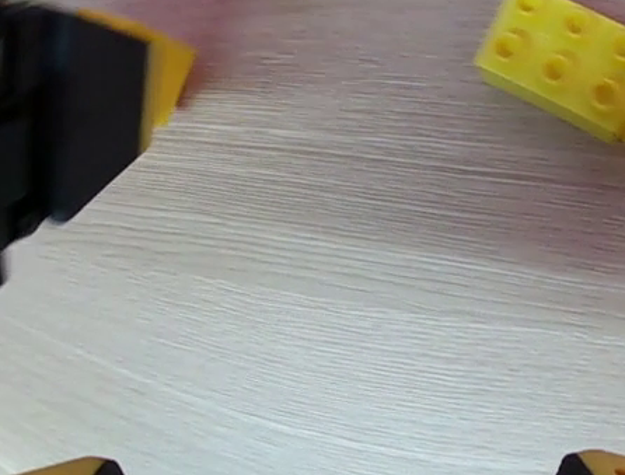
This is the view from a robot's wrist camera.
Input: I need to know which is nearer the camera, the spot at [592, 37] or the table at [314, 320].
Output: spot at [592, 37]
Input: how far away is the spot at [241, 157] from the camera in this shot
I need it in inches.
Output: 8.6
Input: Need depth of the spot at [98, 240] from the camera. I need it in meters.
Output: 0.248
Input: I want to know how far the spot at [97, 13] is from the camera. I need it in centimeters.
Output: 24.8
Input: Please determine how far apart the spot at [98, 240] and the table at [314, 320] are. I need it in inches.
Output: 4.2
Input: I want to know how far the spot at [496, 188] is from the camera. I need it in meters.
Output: 0.181
